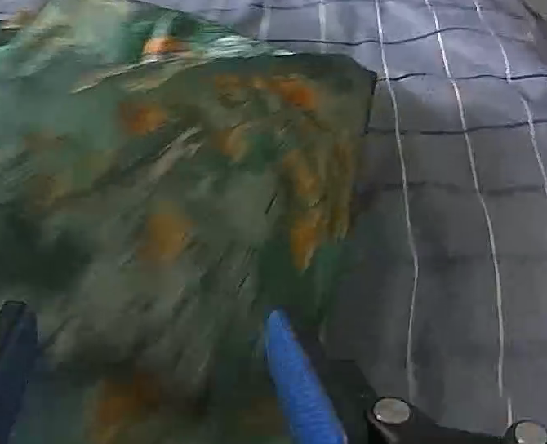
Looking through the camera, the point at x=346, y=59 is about 30.5 cm away.
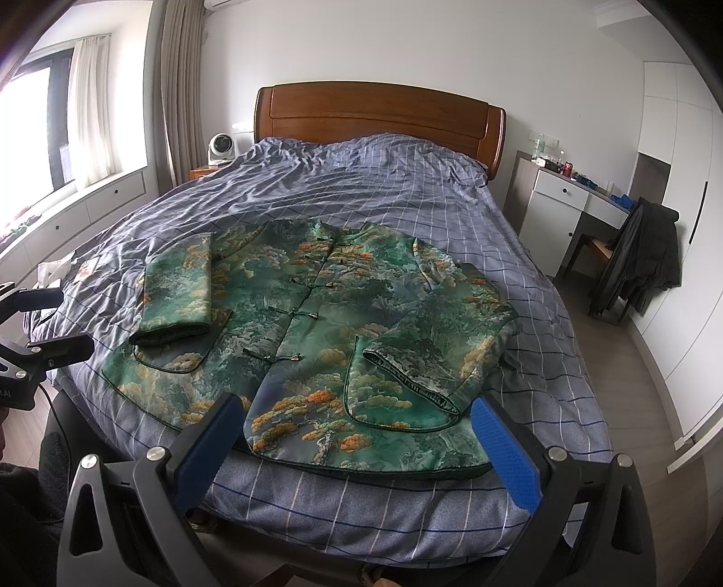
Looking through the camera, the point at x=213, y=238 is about 61.4 cm away.
